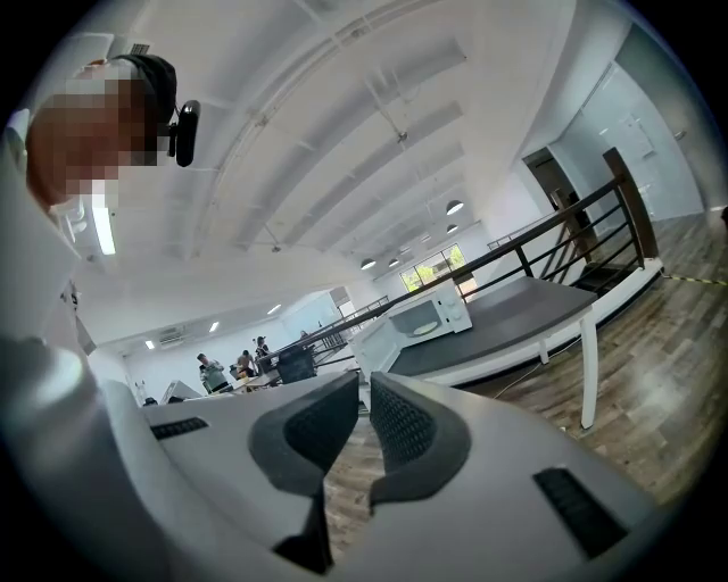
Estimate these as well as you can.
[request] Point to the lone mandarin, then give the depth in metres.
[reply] There isn't a lone mandarin in this view.
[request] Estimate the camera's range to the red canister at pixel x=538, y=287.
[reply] I can't spot any red canister.
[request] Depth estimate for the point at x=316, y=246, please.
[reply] 5.91 m
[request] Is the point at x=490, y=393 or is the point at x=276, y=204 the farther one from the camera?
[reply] the point at x=276, y=204
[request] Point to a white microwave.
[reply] x=457, y=310
